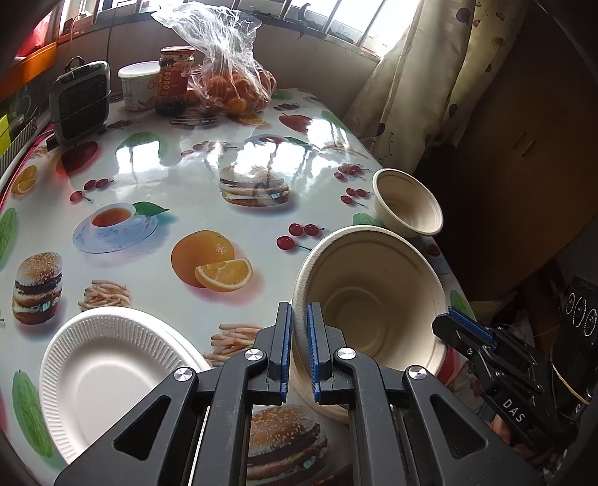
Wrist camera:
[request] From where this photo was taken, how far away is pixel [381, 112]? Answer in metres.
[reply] Roughly 0.640 metres
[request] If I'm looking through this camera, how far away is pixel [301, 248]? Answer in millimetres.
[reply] Roughly 262 millimetres
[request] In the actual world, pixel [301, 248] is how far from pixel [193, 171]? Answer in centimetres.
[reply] Roughly 17.6 centimetres
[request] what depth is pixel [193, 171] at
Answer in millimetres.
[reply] Roughly 271 millimetres
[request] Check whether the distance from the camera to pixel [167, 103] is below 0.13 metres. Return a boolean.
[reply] False
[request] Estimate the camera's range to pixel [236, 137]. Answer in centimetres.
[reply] Roughly 34.3 centimetres
